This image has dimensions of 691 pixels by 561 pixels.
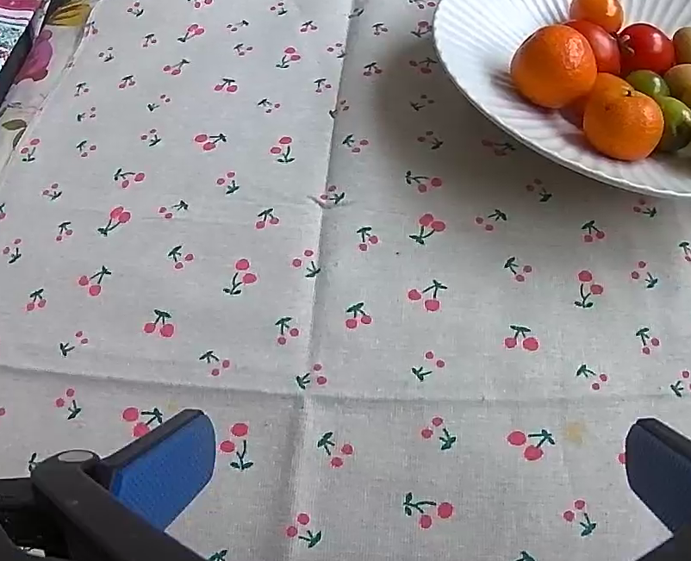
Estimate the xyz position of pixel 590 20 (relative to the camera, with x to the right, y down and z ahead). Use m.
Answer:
(0.133, -0.146, 0.318)

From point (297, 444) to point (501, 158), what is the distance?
0.173 m

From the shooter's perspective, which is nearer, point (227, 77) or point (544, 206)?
point (544, 206)

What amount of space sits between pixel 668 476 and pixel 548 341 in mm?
147

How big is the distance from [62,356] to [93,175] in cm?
10.7

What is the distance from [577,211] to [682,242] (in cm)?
5.4

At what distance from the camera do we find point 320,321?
0.872ft

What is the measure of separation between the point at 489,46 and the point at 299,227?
0.462 feet

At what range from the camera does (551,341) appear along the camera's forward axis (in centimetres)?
25.3

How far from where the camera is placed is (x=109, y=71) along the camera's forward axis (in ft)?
1.224

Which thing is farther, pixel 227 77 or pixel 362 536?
pixel 227 77

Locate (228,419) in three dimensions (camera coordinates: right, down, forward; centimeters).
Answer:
(-4.6, 5.3, 24.3)

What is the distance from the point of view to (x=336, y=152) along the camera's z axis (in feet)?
1.047

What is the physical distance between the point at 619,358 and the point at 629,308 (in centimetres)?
2.6

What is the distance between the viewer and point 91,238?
0.298 metres

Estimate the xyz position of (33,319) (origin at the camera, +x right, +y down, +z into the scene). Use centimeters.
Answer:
(-14.6, 1.8, 27.3)

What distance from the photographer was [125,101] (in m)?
0.355

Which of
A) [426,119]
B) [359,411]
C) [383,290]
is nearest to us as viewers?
[359,411]

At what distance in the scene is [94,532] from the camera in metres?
0.075

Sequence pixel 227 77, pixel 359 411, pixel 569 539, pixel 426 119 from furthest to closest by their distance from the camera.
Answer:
pixel 227 77 → pixel 426 119 → pixel 359 411 → pixel 569 539

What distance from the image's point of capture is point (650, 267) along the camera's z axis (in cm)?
27.0

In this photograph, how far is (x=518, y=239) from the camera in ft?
0.930

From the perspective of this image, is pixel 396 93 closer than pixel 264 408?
No
